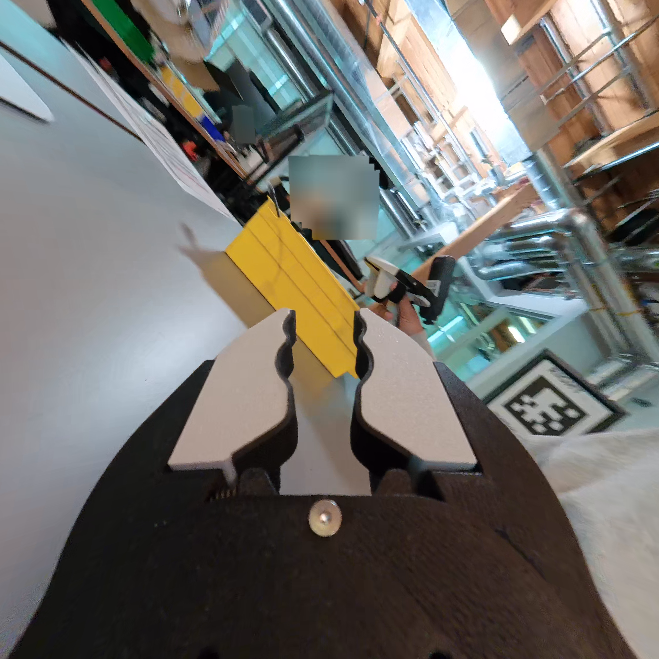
<question>Estimate the distance between the camera and the spot at (621, 377).
[A] 3.56 m [B] 5.04 m [C] 2.52 m [D] 1.78 m</question>
<answer>C</answer>
<question>how far away is the spot at (592, 121) from the camera in this shot
[A] 2.50 m [B] 1.19 m [C] 5.24 m</question>
<answer>A</answer>
<question>Quick one: the spot at (557, 485) or the spot at (539, 209), which is farther out from the camera?
[A] the spot at (557, 485) [B] the spot at (539, 209)</question>
<answer>B</answer>
<question>how far the spot at (308, 601) from the spot at (557, 485)
[A] 0.61 m [B] 0.26 m [C] 0.40 m [D] 0.93 m</question>
<answer>C</answer>
<question>Range to the spot at (341, 96)?
[A] 4.78 m [B] 7.64 m</question>
<answer>A</answer>
<question>The spot at (308, 601): less than 0.026 m from camera?
[A] Yes [B] No</question>
<answer>B</answer>
